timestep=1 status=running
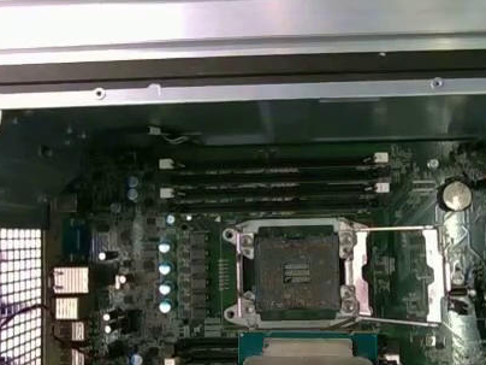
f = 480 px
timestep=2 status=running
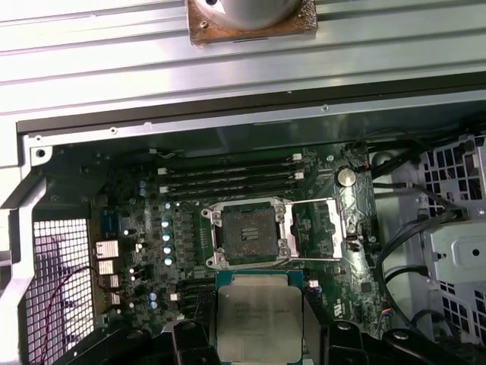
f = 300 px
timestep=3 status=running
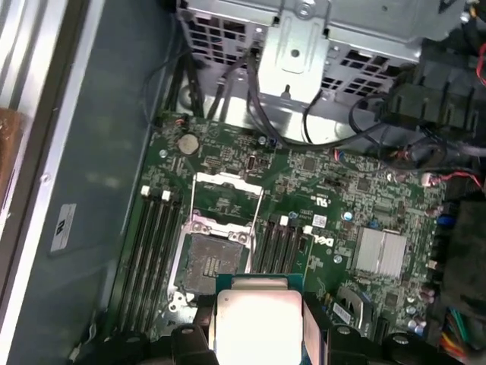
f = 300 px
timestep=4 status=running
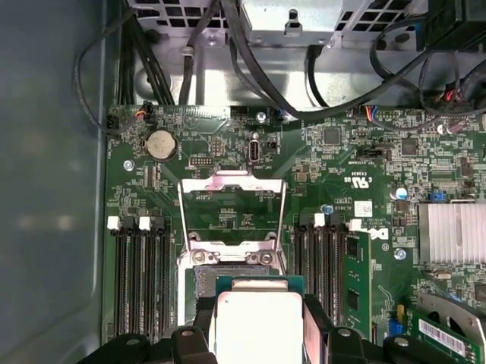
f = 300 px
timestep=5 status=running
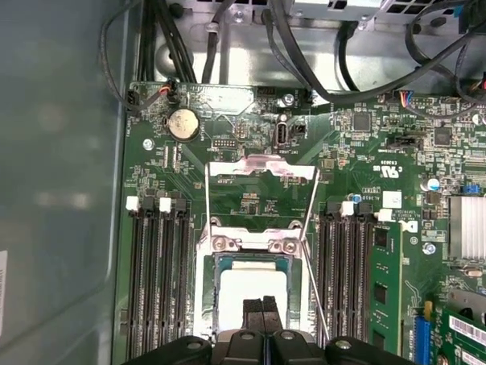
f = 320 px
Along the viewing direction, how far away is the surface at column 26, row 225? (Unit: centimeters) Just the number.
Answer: 12.1
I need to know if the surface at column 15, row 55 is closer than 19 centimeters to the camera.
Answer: Yes.
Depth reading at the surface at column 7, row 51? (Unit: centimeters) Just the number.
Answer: 10.6
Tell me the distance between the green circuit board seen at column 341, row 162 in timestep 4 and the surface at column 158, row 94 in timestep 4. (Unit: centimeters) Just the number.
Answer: 14.6
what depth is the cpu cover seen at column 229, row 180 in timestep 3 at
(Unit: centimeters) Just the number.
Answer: 30.3
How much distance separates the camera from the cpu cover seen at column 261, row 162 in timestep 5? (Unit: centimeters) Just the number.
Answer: 21.6
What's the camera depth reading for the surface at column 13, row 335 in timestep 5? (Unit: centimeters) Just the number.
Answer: 11.6
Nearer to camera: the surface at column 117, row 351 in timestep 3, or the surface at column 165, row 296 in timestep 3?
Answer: surface at column 117, row 351 in timestep 3
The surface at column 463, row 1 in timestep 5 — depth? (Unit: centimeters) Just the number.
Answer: 21.1
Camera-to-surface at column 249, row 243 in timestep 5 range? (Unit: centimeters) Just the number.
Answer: 20.8
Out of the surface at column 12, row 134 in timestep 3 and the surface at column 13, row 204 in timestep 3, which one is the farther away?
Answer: surface at column 12, row 134 in timestep 3
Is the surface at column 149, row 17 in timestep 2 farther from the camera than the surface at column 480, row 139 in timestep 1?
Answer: Yes.
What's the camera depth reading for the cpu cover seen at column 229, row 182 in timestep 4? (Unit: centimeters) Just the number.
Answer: 21.4
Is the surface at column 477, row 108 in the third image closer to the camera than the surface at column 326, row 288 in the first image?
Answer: Yes.
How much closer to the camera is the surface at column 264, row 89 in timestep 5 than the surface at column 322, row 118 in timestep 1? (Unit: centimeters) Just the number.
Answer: 5.4
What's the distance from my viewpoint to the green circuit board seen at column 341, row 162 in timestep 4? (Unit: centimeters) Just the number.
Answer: 21.9
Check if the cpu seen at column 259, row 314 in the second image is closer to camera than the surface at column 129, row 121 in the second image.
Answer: Yes.
